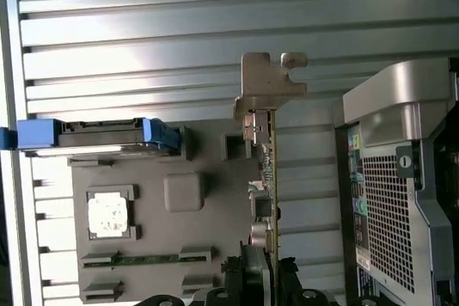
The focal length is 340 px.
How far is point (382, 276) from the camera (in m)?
0.322
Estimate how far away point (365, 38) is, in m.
0.404
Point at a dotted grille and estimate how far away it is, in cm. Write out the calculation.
Pixel: (385, 187)
Endpoints: (383, 157), (393, 278)
Apparent span = √((393 - 383)² + (278 - 157)²) = 121 px
Physical span ≈ 10.9 cm
Depth = focal length × physical span / apparent span = 340 × 10.9 / 121 = 30.6 cm
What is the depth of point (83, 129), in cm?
24.7
